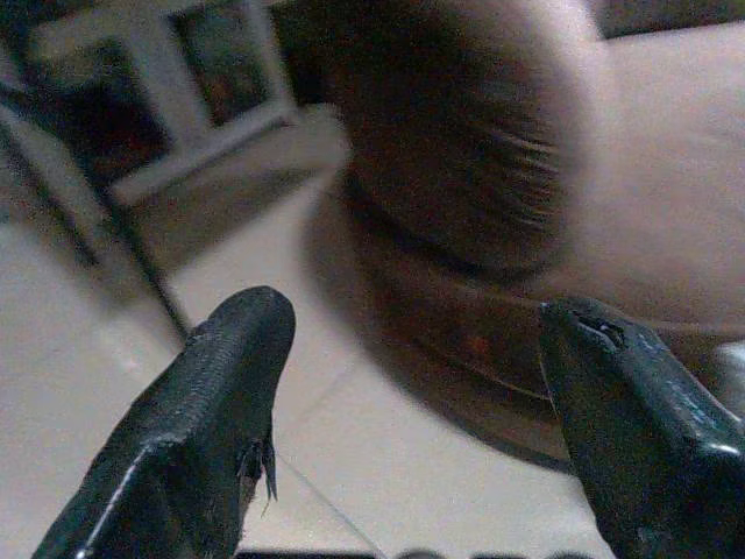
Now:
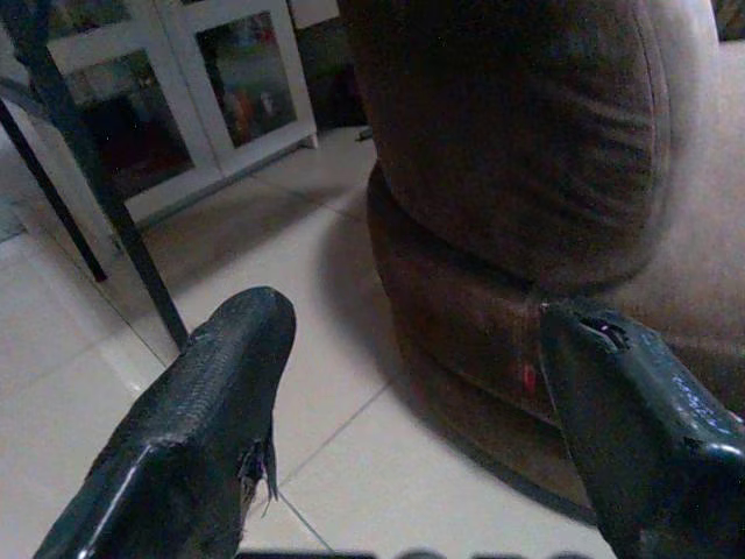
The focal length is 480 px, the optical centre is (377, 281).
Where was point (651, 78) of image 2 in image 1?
[554, 119]
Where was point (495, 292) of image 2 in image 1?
[451, 277]
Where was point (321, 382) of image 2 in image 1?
[308, 353]
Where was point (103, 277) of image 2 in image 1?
[94, 262]
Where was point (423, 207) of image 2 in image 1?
[389, 203]
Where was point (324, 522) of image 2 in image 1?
[315, 473]
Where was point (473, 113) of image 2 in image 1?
[424, 135]
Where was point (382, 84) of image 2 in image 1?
[349, 102]
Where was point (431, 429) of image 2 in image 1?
[406, 390]
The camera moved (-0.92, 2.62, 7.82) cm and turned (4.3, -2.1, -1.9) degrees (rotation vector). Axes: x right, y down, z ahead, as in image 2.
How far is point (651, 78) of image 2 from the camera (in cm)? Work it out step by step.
Same point in image 1: (554, 119)
Lens distortion: small
Without the rotation = (554, 119) rotated by (-4.3, 2.1, 1.9) degrees = (575, 162)
Disparity in y = 162 − 78 = 84 px
Pixels from centre = 162 − 281 = -119 px
Depth = (focal length × move down − pixels from centre × move ahead) / disparity = (480 × 2.62 − (-119) × 7.82) / 84 = (1257.6 − (-930.58)) / 84 = 2188.18 / 84 = 26.0 cm
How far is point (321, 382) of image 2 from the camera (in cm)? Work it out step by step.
Same point in image 1: (308, 353)
Lens distortion: small
Without the rotation = (308, 353) rotated by (-4.3, 2.1, 1.9) degrees = (322, 388)
Disparity in y = 388 − 382 = 6 px, too small to triangulate
Depth ≈ 82.9 cm
